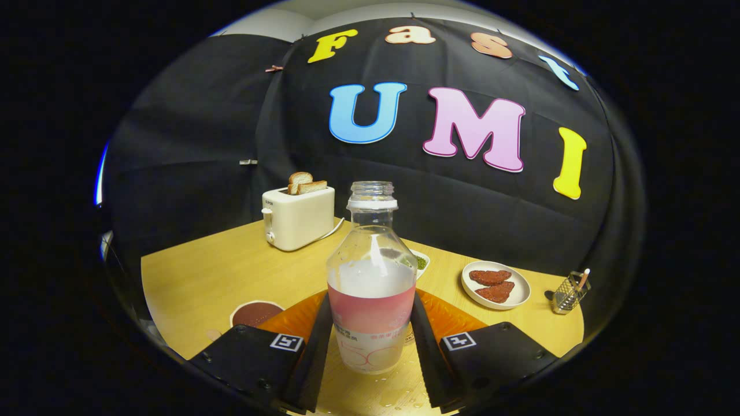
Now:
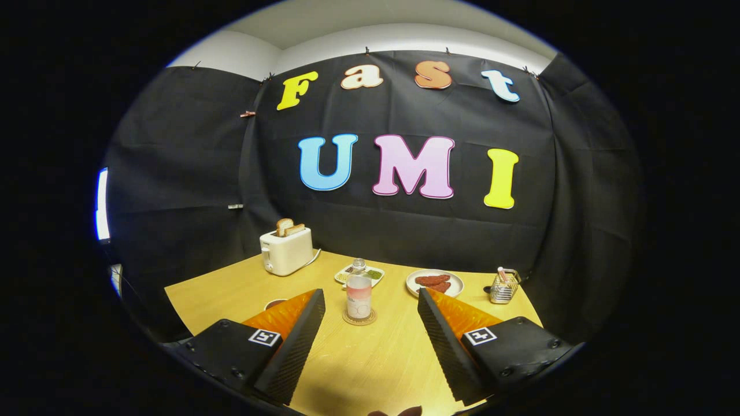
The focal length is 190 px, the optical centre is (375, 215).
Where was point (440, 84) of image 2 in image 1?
[500, 53]
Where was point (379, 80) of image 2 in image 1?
[431, 38]
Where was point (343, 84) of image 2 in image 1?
[388, 39]
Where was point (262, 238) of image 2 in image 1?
[266, 195]
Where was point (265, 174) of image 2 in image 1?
[287, 128]
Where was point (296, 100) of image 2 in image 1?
[331, 53]
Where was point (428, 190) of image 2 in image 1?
[494, 158]
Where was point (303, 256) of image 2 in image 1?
[319, 225]
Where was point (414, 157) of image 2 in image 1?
[478, 116]
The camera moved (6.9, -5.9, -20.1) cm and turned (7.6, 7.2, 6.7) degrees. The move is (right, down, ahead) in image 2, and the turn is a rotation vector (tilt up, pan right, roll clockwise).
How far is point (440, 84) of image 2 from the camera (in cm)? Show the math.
Same point in image 1: (500, 53)
Lens distortion: too large to triangulate
Depth by eye ≈ 68.0 cm
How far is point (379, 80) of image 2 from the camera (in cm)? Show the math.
Same point in image 1: (431, 38)
Lens distortion: too large to triangulate
Depth by eye ≈ 74.3 cm
